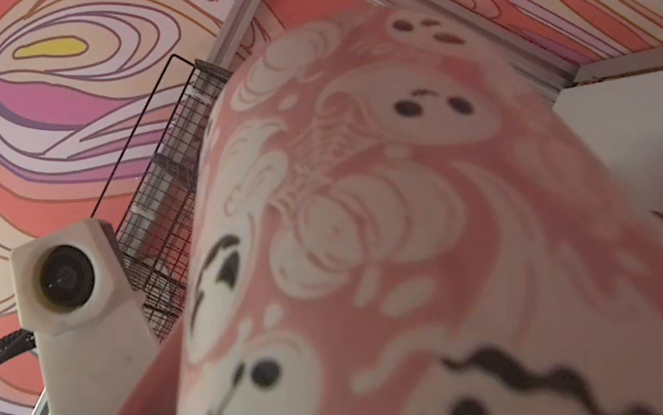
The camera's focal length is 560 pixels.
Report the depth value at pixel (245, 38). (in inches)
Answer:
around 27.2 inches
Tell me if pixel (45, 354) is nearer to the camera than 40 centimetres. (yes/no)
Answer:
yes
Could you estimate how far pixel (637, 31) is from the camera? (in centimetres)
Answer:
around 61.3 centimetres
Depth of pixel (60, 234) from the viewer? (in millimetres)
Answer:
around 178 millimetres
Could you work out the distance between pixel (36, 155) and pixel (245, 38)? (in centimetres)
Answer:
around 31.2 centimetres
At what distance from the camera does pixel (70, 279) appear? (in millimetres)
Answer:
around 180 millimetres
